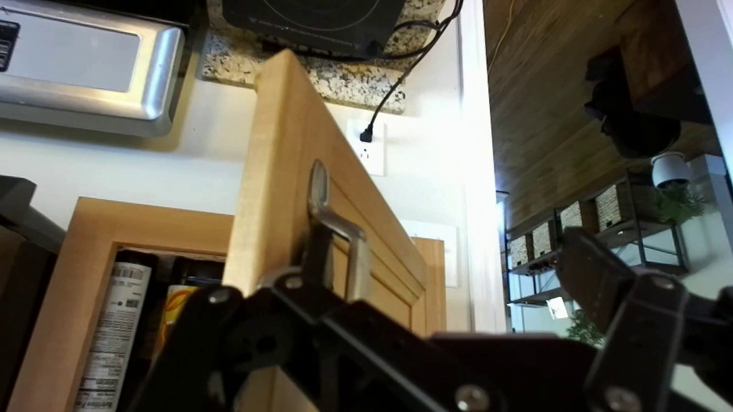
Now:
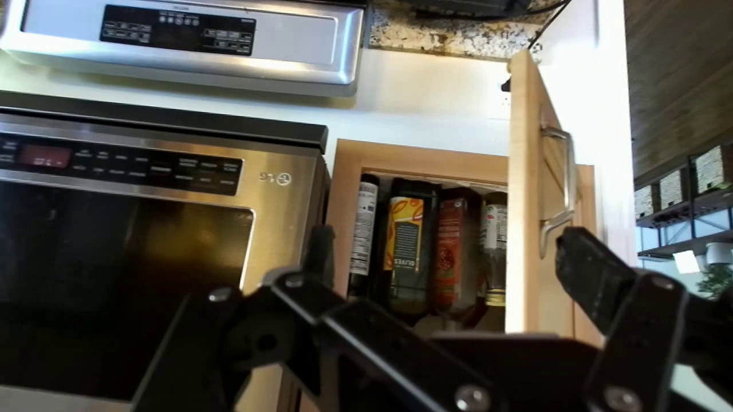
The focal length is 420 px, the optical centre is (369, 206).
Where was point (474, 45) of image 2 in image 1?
[330, 87]
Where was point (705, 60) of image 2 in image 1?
[562, 125]
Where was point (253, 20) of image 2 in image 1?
[15, 25]
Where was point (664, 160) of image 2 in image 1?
[535, 213]
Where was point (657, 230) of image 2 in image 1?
[532, 277]
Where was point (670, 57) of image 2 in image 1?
[534, 120]
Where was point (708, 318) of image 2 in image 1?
on the gripper
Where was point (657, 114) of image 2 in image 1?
[526, 171]
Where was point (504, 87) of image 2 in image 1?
[362, 136]
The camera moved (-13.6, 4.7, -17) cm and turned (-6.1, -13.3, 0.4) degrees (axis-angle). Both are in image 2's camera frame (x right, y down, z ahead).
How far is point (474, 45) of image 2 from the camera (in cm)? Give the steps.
Same point in image 1: (330, 87)
Lens distortion: small
Corrected for the turn = (330, 87) rotated by (6.1, 13.3, -0.4) degrees = (427, 36)
Disparity in x = 427 − 474 = -47 px
Pixels from centre = 427 − 369 = 58 px
Depth = (focal length × move right − pixels from centre × move ahead) / disparity = (420 × (-13.6) − 58 × (-17)) / (-47) = (-5712 − (-986)) / (-47) = -4726 / (-47) = 100.6 cm
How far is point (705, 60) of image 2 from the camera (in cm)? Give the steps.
Same point in image 1: (562, 125)
Lens distortion: small
Corrected for the turn = (562, 125) rotated by (6.1, 13.3, -0.4) degrees = (705, 59)
Disparity in y = 59 − 60 = -1 px, too small to triangulate
Depth ≈ 253.5 cm
